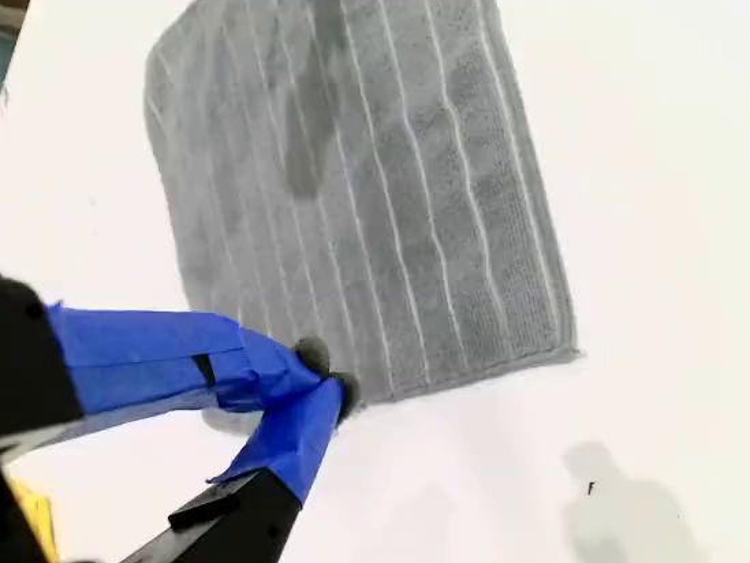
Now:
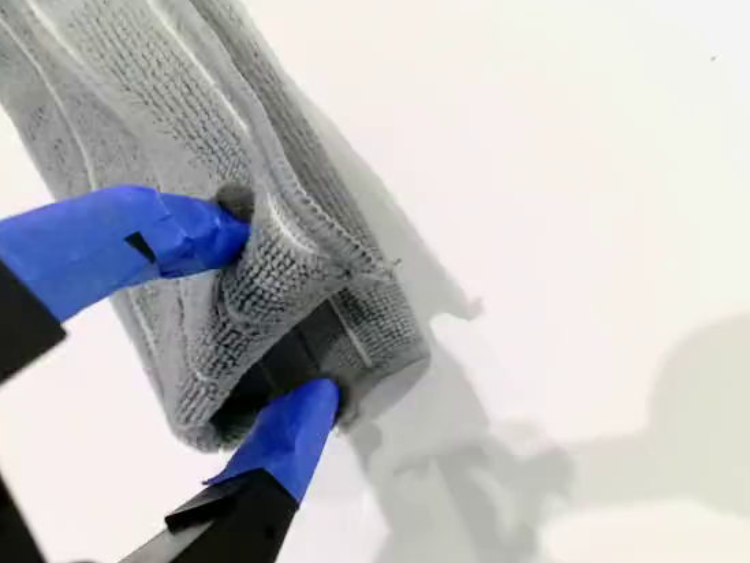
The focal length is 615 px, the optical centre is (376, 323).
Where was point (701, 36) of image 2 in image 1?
out of view
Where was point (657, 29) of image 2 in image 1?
out of view
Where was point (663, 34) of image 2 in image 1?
out of view
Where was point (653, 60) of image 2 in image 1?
out of view
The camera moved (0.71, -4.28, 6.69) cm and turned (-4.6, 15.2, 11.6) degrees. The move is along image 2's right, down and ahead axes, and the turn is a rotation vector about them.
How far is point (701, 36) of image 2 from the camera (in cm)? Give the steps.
Match in image 1: out of view, so can't triangulate
Depth by eye: about 13.3 cm
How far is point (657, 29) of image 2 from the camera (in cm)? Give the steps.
Match in image 1: out of view, so can't triangulate
Depth by eye: about 13.6 cm
